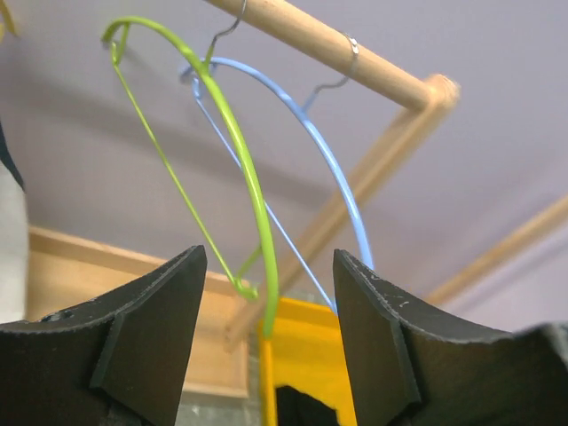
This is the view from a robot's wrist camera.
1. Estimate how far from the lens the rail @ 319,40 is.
28.6 centimetres
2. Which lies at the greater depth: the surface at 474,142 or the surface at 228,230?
the surface at 228,230
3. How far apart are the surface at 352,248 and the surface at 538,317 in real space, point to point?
41.7 centimetres
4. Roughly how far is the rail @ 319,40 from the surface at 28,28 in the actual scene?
38.6 centimetres
